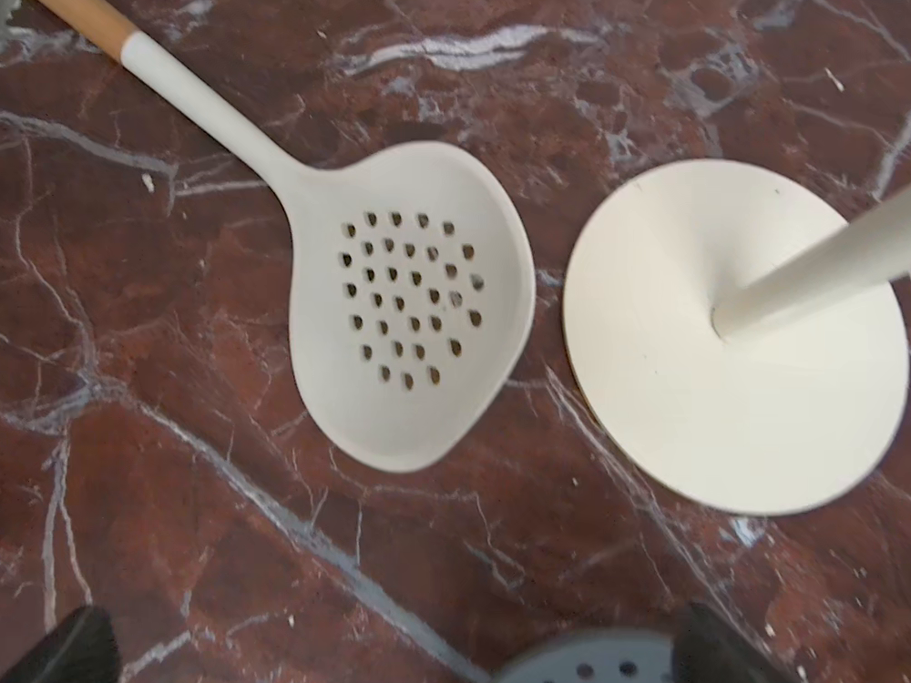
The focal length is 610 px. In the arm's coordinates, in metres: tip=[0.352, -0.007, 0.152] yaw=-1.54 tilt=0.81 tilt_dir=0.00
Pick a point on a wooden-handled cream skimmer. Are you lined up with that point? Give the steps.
Wooden-handled cream skimmer: at (407, 305)
Where the gripper would land, going straight down: (388, 573)
Gap right in the image ≈ 0.007 m
Gap up in the image ≈ 0.091 m
Image right, in the arm's axes = (cos(yaw), sin(yaw)) = (cos(-1.54), sin(-1.54)) = (0.031, -1.000)
Image up, in the arm's axes = (-sin(yaw), cos(yaw)) = (1.000, 0.031)
Move = gap right · image right + gap up · image up = 0.007 · (0.031, -1.000) + 0.091 · (1.000, 0.031) = (0.091, -0.004) m
New position = tip + move = (0.352, -0.007) + (0.091, -0.004) = (0.443, -0.011) m
Length of the move = √(0.091² + (-0.004)²) = 0.091 m
Lined up (within 0.02 m)? 0.091 ≥ 0.02, so no
